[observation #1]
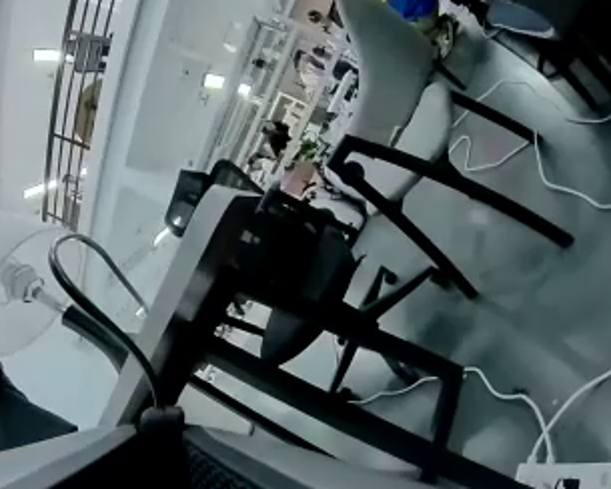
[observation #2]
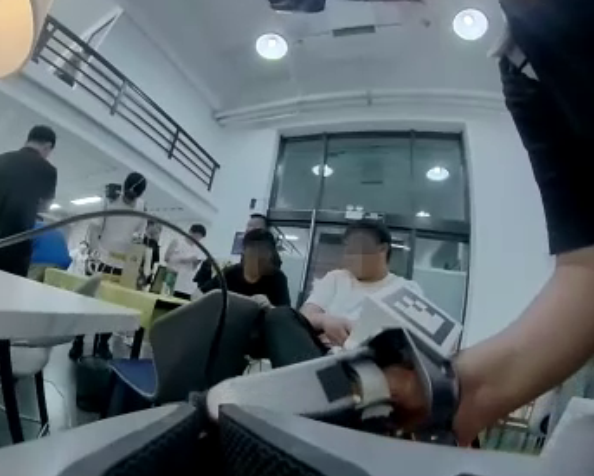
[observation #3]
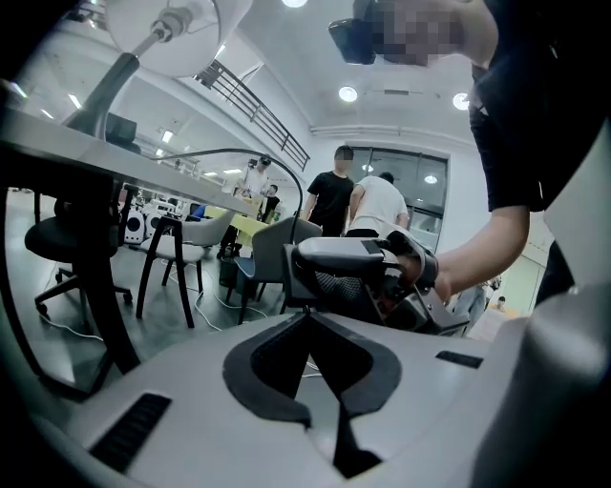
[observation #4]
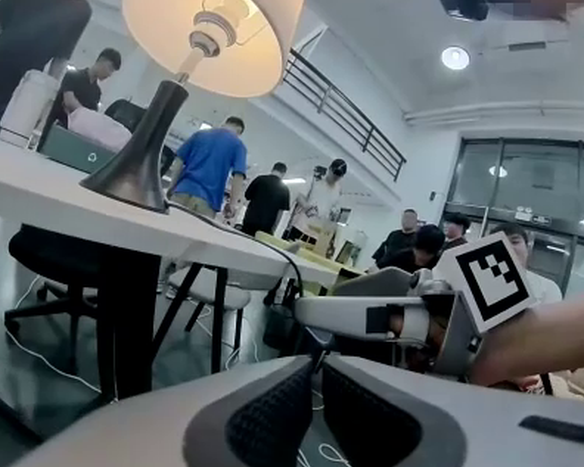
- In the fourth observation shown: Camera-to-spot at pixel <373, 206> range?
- 5.21 meters
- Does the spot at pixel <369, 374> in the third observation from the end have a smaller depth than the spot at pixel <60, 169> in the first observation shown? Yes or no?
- yes
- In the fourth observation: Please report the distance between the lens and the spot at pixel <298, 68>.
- 3.36 meters
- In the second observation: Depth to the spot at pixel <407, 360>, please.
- 0.16 meters
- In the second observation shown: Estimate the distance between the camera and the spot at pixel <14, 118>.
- 1.84 meters
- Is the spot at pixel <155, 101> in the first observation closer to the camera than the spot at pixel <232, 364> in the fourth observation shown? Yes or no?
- no
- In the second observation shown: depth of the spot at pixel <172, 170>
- 3.97 meters
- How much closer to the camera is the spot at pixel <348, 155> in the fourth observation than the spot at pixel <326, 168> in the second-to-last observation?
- 0.62 meters
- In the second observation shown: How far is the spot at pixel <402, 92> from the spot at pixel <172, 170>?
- 4.17 meters
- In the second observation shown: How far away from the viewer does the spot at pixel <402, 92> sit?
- 4.54 meters
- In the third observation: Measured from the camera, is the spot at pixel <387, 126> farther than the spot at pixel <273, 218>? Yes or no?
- yes
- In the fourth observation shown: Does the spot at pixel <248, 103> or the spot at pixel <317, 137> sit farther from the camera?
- the spot at pixel <317, 137>
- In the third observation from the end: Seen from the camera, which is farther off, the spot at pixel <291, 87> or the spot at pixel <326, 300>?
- the spot at pixel <291, 87>
